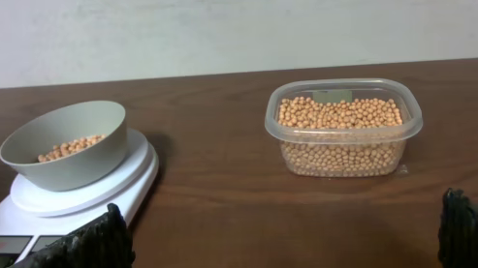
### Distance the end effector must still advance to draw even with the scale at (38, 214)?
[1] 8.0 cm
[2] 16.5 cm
2

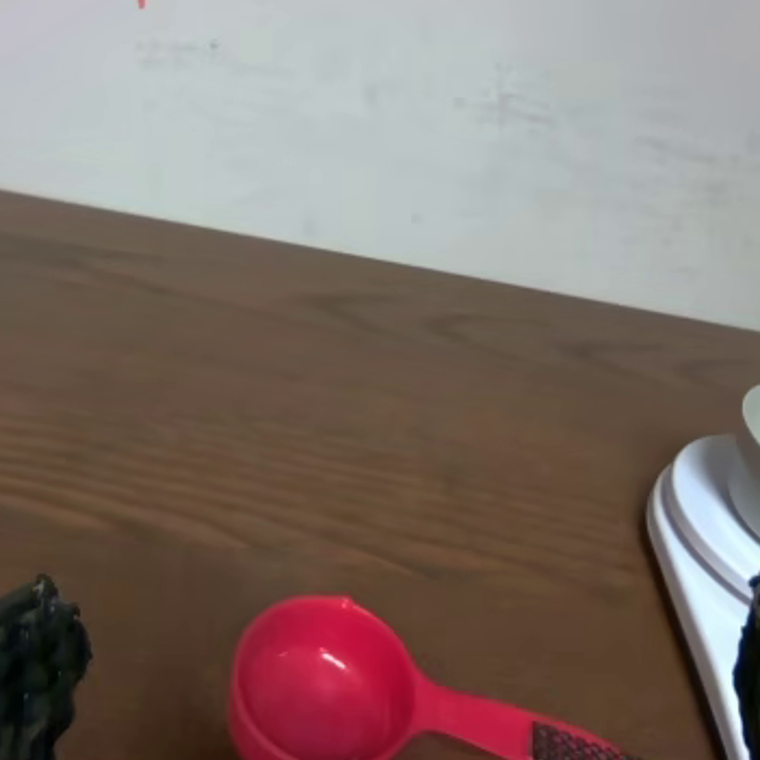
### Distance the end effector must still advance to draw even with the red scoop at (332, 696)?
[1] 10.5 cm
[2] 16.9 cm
1

